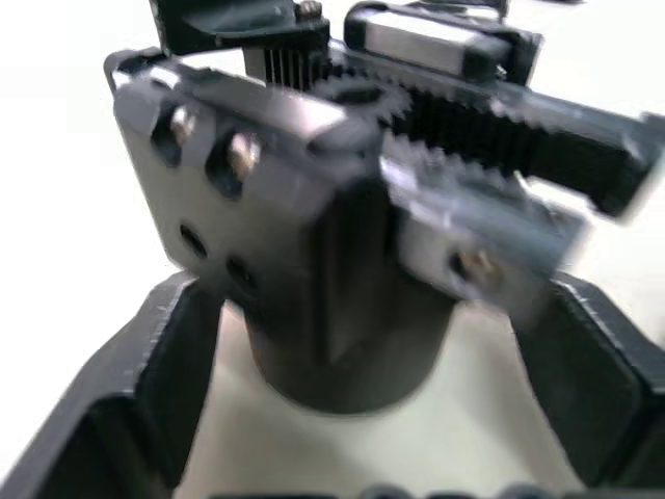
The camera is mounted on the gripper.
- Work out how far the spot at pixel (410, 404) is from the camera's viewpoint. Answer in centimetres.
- Depth: 9 centimetres.
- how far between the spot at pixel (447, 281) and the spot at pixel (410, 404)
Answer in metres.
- roughly 0.05 metres
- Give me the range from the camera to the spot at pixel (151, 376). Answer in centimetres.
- It's roughly 6 centimetres from the lens.
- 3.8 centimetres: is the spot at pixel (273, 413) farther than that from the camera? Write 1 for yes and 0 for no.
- 1
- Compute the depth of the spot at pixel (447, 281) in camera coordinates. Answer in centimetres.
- 5 centimetres.
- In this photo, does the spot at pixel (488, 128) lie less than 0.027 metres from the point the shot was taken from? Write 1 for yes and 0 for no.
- 0
